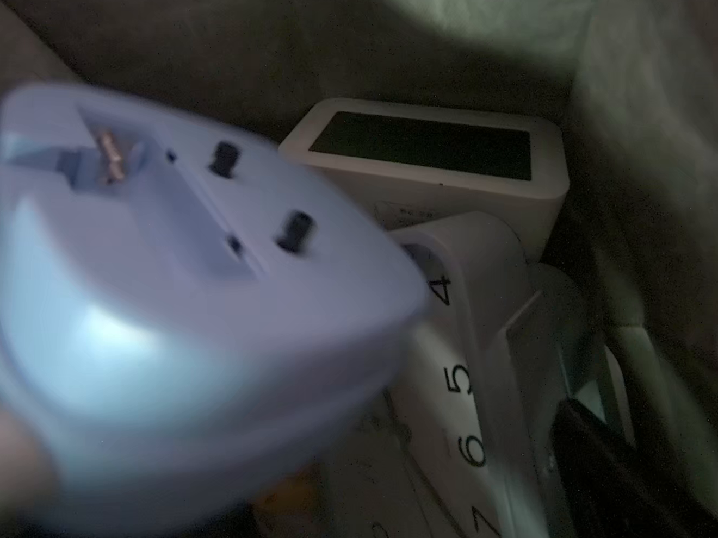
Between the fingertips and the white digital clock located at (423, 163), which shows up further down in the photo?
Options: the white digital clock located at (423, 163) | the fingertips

the fingertips

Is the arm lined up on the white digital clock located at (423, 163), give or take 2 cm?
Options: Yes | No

No

